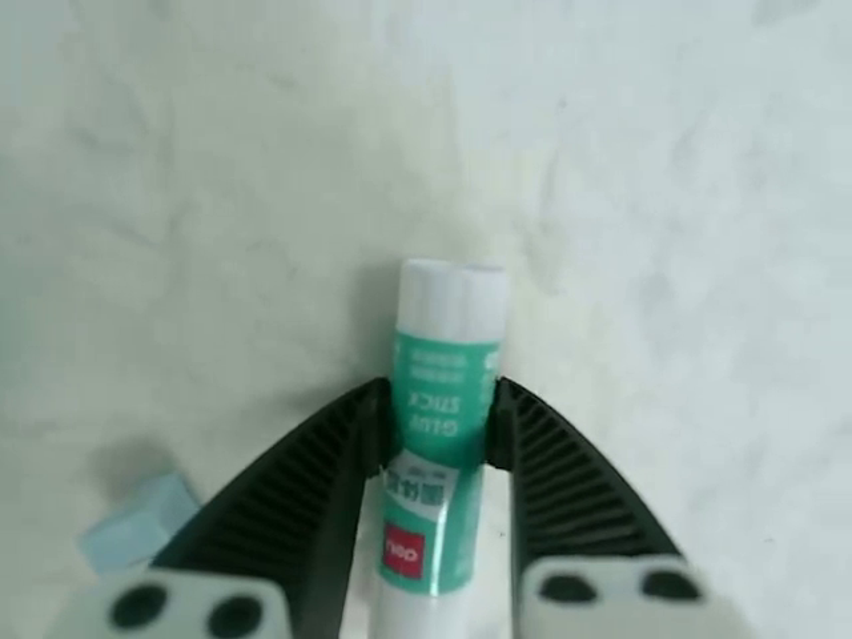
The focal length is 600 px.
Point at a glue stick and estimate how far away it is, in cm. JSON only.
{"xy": [450, 320], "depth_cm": 12.0}
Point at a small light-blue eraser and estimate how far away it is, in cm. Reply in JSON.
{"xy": [131, 535], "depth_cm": 12.5}
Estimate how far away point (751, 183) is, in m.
0.138
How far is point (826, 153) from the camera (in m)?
0.139
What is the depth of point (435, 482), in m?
0.125
